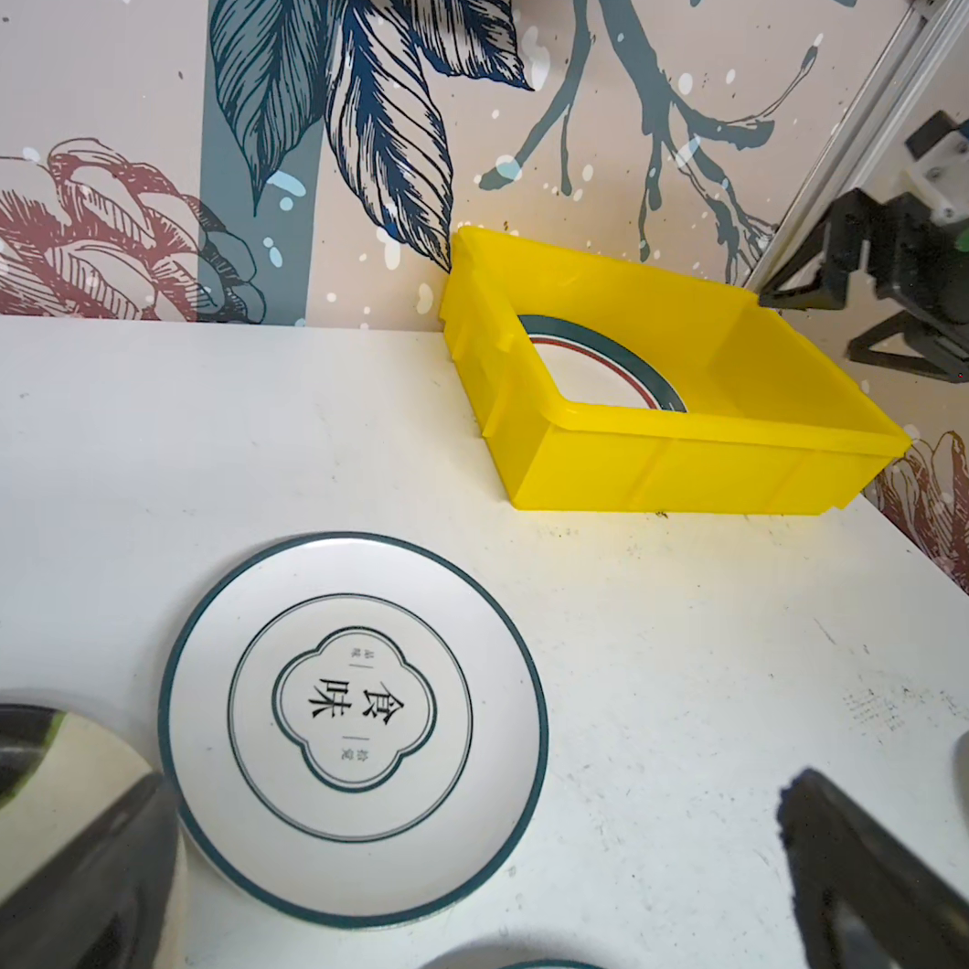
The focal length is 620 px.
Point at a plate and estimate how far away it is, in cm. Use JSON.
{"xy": [355, 707], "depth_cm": 30.0}
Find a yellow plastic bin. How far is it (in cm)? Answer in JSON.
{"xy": [775, 444], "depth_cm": 46.8}
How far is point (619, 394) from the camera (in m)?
0.58
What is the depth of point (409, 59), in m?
0.46
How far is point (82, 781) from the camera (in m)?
0.24
